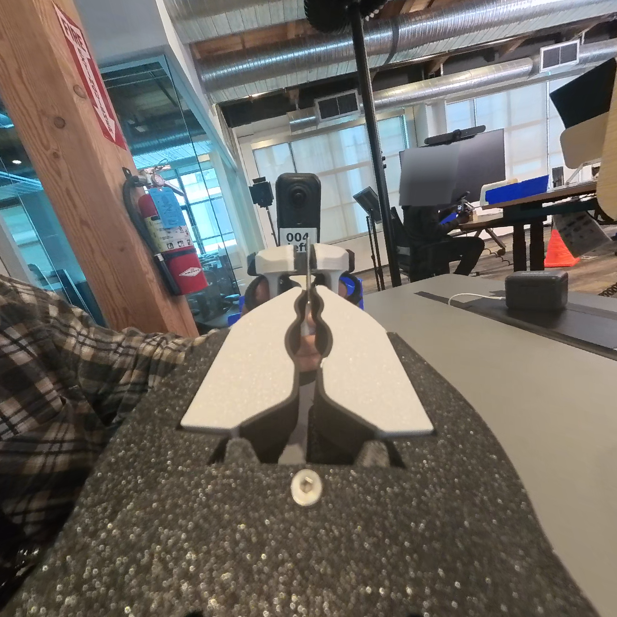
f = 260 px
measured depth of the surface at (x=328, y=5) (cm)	111.2
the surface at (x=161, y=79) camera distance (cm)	220.5
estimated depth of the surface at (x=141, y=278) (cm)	72.5
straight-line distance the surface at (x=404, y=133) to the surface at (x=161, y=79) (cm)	430.7
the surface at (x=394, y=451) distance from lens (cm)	6.0
